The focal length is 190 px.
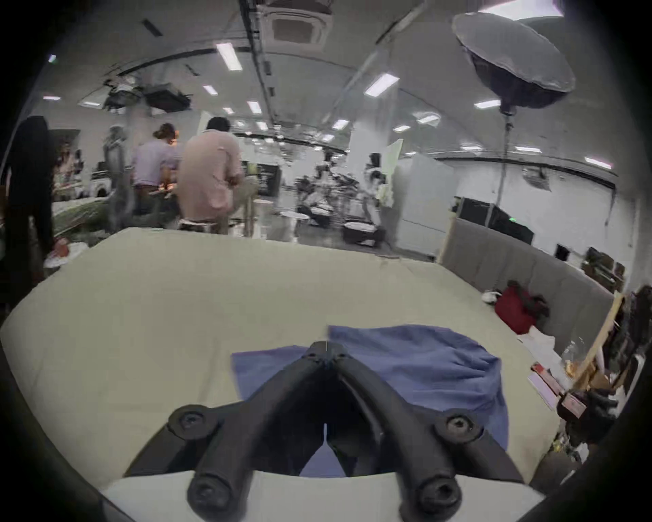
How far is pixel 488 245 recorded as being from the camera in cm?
80.8

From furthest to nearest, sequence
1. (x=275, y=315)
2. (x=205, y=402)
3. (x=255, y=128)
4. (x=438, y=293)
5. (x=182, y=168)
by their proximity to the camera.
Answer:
(x=255, y=128), (x=182, y=168), (x=438, y=293), (x=275, y=315), (x=205, y=402)

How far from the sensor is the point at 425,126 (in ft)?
17.916

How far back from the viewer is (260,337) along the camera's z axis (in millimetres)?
340

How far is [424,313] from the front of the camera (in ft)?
1.798

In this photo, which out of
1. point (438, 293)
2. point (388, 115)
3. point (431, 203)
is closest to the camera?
point (438, 293)

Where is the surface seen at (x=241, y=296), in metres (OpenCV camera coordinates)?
(-0.211, 0.087, 0.446)

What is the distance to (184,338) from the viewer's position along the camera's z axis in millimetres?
276

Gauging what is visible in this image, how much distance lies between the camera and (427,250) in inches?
128.44

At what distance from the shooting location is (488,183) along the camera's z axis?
178.53 inches

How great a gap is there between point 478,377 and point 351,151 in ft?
19.858

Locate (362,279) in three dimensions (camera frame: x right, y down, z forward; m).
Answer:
(0.131, 0.066, 0.696)

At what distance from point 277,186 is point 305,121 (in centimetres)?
280.6

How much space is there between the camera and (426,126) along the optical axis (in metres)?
5.449

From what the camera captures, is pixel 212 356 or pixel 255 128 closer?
pixel 212 356

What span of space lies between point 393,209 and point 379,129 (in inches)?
135.21

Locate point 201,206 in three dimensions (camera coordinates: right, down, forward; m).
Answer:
(-0.768, -0.339, 1.001)

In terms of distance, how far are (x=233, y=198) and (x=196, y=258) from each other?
0.743 m

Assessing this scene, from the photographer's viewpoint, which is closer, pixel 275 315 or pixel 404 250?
pixel 275 315

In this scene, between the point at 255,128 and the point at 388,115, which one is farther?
the point at 255,128

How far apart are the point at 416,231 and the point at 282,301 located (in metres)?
3.203

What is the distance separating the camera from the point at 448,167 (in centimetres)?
267.5

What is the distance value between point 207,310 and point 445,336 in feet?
1.939
